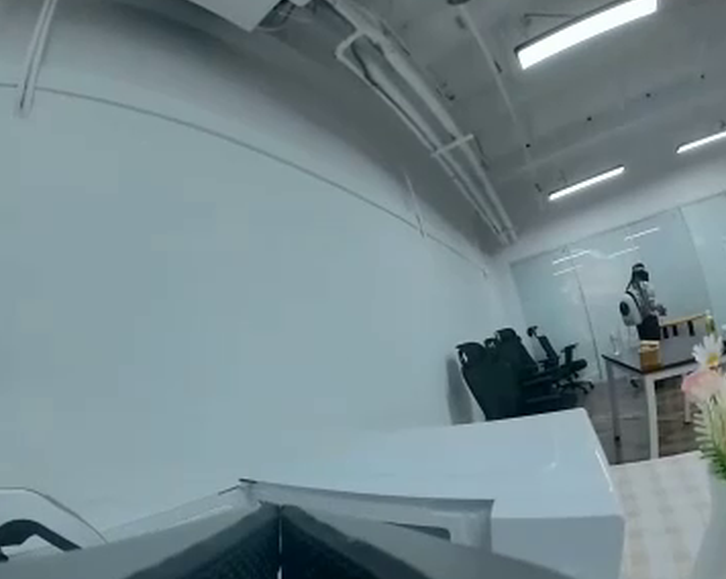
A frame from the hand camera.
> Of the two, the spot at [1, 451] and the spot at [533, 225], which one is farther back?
the spot at [533, 225]
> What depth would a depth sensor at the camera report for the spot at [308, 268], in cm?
126.1 centimetres
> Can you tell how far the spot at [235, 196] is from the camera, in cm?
106.4 centimetres
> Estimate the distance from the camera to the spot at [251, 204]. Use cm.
112.0 centimetres
